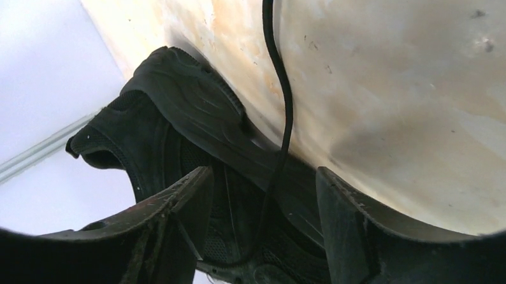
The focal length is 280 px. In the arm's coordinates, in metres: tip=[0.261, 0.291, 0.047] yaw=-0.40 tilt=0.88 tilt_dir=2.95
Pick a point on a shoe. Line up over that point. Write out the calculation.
Shoe: pixel (130, 141)
Where the gripper would land: (307, 137)
Gap right in the picture ≈ -0.082 m
Gap up in the picture ≈ -0.024 m
Picture right, in the arm's axes = (cos(yaw), sin(yaw)) = (cos(-0.40), sin(-0.40)) = (0.921, -0.389)
Picture up, in the arm's axes = (-sin(yaw), cos(yaw)) = (0.389, 0.921)
Move = gap right × picture right + gap up × picture up = -0.082 × (0.921, -0.389) + (-0.024) × (0.389, 0.921) = (-0.085, 0.010) m
Target = tip + move = (0.261, 0.291) + (-0.085, 0.010) = (0.176, 0.301) m
Length of the move = √((-0.085)² + 0.010²) = 0.086 m
Lined up already (within 0.02 m)? 0.086 ≥ 0.02, so no
